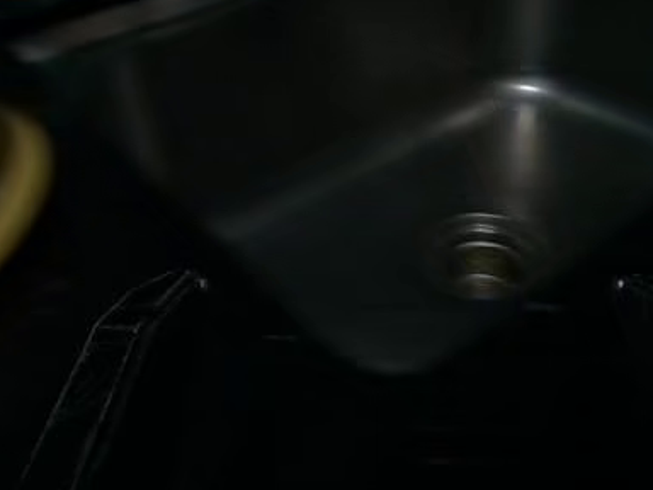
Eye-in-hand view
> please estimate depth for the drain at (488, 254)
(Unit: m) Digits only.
0.592
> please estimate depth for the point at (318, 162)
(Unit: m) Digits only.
0.636
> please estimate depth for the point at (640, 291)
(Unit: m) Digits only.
0.102
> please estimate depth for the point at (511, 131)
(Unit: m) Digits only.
0.691
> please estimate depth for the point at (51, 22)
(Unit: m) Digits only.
0.473
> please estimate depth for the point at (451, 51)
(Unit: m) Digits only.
0.668
